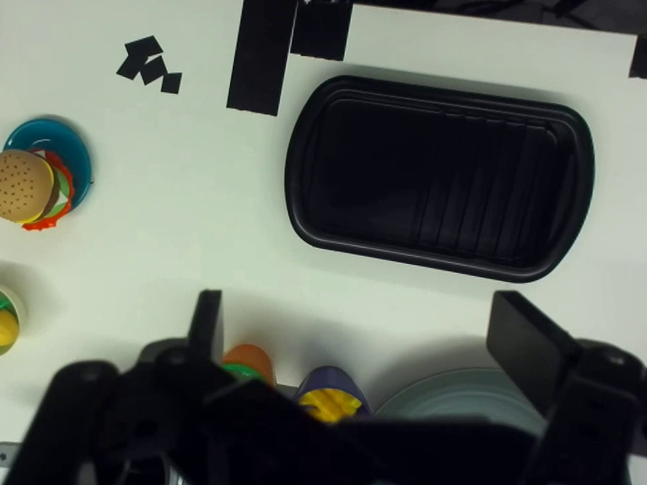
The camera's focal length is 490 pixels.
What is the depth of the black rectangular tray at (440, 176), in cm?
40.0
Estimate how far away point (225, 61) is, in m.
0.460
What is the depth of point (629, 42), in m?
0.405
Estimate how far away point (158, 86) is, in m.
0.473
